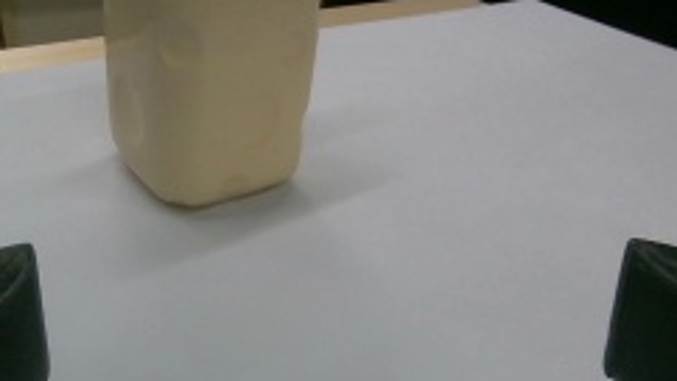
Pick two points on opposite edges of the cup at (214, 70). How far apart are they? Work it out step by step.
Physical span ≈ 9.5 cm
Edges: (107, 70), (311, 70)
Apparent span = 311 - 107 = 204 px
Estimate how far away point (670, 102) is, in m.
0.472
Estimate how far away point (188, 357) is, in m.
0.220
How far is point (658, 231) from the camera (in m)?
0.320
